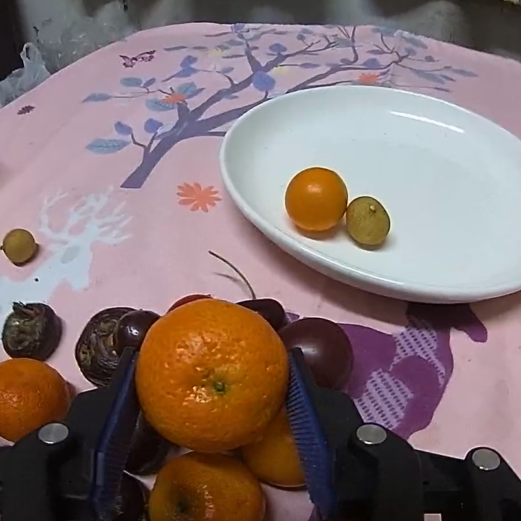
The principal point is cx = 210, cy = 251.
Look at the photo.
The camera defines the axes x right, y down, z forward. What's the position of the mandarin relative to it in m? (0.000, 0.030, 0.098)
